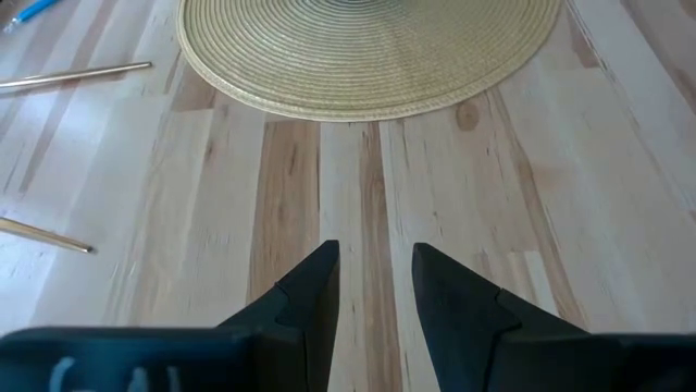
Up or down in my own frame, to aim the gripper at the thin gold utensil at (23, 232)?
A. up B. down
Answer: B
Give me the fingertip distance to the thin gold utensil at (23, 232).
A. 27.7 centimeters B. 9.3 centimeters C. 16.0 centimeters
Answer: A
